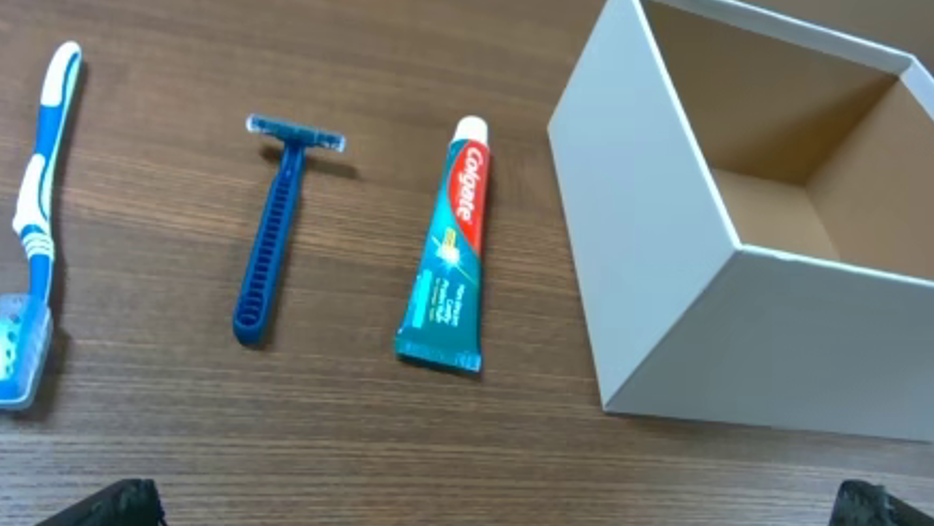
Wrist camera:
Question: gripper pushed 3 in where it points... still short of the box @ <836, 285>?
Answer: yes

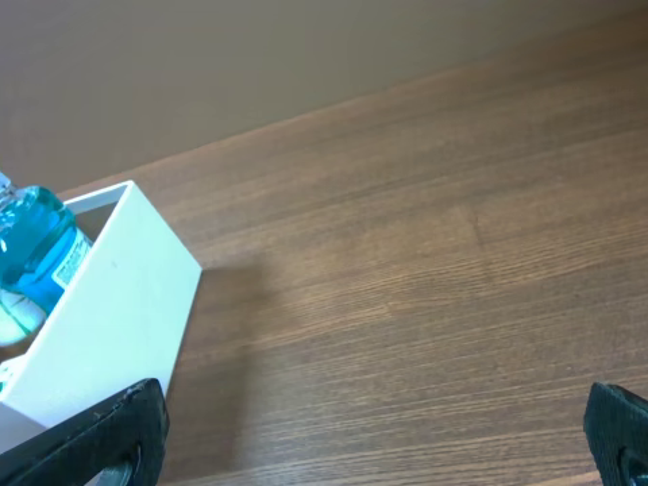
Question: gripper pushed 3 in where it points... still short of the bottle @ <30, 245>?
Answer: yes

